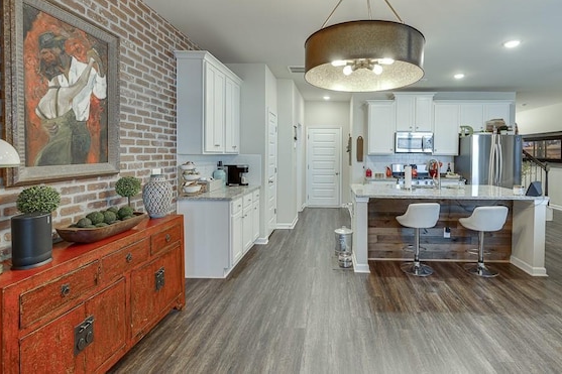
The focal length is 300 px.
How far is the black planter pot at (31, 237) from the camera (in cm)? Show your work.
Opposite edges: (32, 213), (32, 268)
True size ≈ 25.7 cm
Size in the image = 268 - 213 = 55 px
Depth = focal length × true size / size in the image = 300 × 25.7 / 55 = 140.2 cm
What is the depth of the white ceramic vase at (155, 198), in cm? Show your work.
Opposite edges: (157, 174), (157, 218)
True size ≈ 37.0 cm
Size in the image = 218 - 174 = 44 px
Depth = focal length × true size / size in the image = 300 × 37.0 / 44 = 252.3 cm
